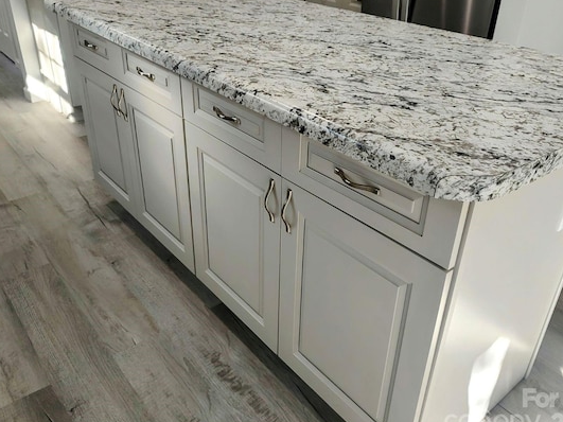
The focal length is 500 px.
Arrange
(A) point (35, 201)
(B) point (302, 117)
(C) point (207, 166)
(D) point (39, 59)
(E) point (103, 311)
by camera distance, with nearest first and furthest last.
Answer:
(B) point (302, 117)
(C) point (207, 166)
(E) point (103, 311)
(A) point (35, 201)
(D) point (39, 59)

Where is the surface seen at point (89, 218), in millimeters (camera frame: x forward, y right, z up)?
(2463, -937, -38)

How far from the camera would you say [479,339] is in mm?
1179

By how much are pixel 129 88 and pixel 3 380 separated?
3.48 ft

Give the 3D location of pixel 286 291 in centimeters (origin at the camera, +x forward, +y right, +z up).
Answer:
(139, 2, -22)

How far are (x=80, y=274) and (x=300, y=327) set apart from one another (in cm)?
113

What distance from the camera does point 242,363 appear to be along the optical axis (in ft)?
5.56

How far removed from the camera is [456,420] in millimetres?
1331

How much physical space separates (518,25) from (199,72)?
2027mm

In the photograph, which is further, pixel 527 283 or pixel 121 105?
pixel 121 105

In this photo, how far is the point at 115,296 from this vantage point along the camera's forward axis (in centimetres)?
198

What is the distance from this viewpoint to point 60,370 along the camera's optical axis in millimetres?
1661

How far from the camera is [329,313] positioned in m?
1.27

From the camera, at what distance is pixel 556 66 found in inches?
57.3

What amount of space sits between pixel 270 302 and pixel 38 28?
3.02m

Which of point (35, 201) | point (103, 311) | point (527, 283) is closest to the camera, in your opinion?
point (527, 283)

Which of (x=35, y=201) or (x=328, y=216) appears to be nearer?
(x=328, y=216)

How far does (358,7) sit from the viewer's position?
3.58 m

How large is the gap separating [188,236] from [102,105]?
2.44 ft

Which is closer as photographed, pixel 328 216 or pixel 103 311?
pixel 328 216

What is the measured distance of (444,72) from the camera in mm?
1336

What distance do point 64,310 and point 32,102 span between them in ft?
8.34

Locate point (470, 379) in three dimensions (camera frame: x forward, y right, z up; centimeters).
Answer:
(126, 48, -42)
